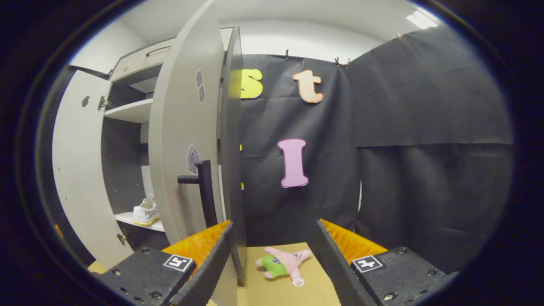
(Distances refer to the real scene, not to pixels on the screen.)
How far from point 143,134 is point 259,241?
98.8 cm

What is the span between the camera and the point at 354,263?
0.06 m

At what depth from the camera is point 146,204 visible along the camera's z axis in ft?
1.30

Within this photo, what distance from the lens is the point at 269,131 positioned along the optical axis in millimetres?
938

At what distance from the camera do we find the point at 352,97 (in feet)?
2.98

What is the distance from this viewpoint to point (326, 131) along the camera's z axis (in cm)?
94.4

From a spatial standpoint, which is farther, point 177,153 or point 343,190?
point 343,190

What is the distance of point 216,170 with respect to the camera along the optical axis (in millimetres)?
360

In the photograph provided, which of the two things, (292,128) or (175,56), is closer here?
(175,56)

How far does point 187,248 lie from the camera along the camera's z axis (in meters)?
0.08

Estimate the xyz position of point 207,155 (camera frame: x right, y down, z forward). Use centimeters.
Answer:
(-12.3, 0.4, 28.7)

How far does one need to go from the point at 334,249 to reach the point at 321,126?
3.003 feet

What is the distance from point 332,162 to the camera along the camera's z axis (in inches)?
36.55

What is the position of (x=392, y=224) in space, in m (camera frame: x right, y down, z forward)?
(0.681, 0.447, 0.617)

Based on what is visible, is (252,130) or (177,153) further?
(252,130)

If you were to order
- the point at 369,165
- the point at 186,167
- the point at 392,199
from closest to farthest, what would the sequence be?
the point at 186,167 < the point at 392,199 < the point at 369,165

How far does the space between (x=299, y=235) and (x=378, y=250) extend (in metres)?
1.02

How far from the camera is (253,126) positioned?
0.94 metres

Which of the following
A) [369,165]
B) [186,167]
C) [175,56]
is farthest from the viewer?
[369,165]

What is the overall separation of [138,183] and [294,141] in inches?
34.79

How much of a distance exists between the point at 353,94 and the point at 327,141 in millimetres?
422

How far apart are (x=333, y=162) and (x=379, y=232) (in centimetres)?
60.3

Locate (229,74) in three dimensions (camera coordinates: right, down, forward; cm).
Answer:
(-11.3, -23.8, 36.3)
